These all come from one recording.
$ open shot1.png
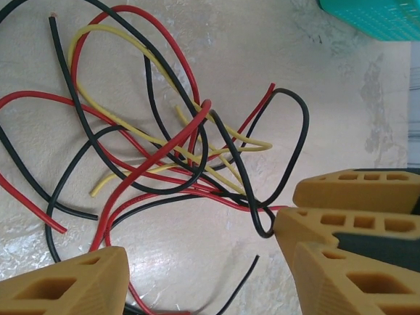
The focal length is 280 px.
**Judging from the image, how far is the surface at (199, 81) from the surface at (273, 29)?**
About 11.5 cm.

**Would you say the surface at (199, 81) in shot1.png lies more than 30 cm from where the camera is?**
No.

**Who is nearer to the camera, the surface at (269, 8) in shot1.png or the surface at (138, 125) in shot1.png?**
The surface at (138, 125) in shot1.png.

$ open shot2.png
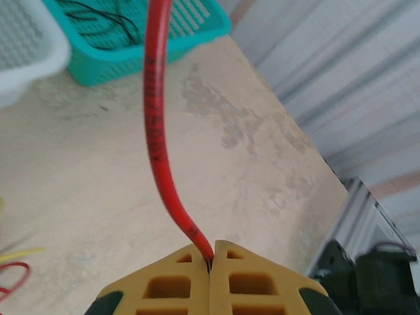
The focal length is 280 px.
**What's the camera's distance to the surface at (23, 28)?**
About 28.1 cm.

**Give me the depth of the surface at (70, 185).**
About 31.7 cm.

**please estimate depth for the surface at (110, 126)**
About 37.4 cm.

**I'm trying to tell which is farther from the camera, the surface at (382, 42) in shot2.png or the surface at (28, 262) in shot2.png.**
The surface at (382, 42) in shot2.png.

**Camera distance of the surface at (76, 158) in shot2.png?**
About 33.3 cm.

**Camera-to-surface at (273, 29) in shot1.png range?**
About 28.4 cm.

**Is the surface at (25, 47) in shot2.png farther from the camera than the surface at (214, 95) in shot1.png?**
Yes.

